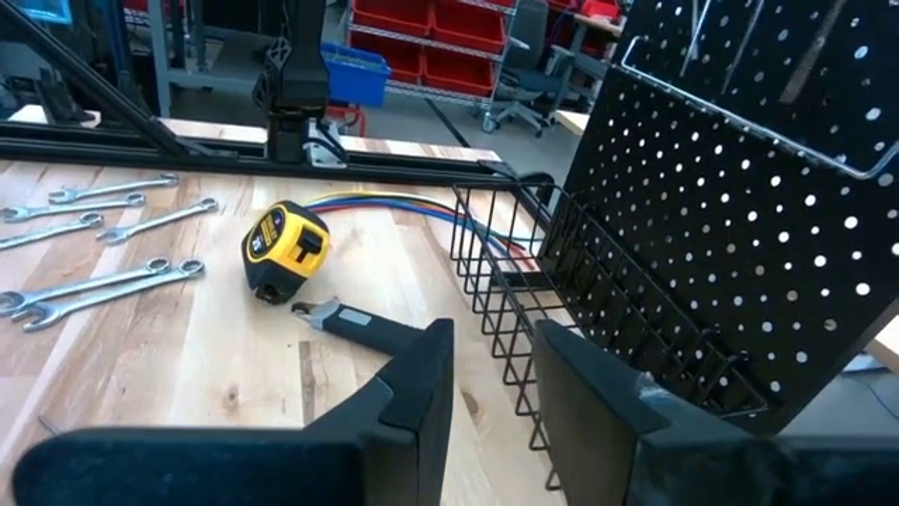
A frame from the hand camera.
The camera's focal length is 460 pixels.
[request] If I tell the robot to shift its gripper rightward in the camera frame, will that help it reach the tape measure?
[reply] no
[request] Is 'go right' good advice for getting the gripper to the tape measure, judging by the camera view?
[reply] no
